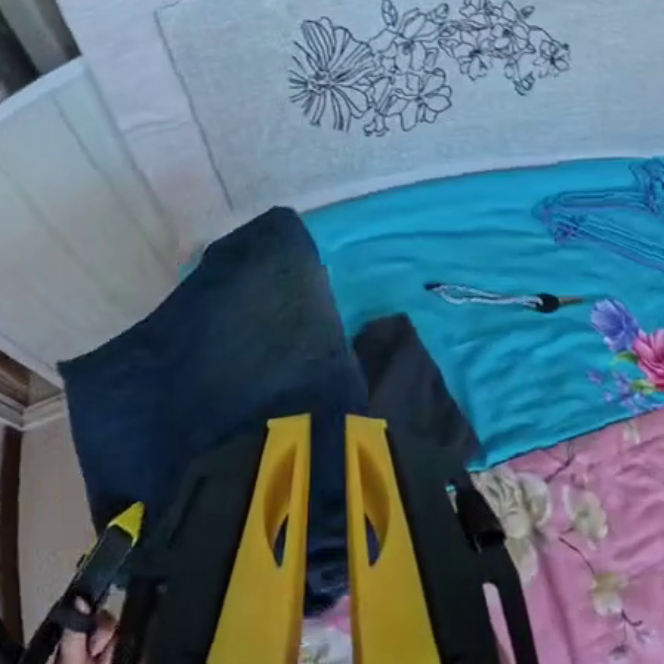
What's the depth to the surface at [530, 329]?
Roughly 566 millimetres
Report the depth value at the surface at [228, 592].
Roughly 62 millimetres
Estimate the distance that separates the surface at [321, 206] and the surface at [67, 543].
Roughly 1233 millimetres
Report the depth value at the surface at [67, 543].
Roughly 1036 millimetres
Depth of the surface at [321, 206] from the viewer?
Roughly 721 millimetres
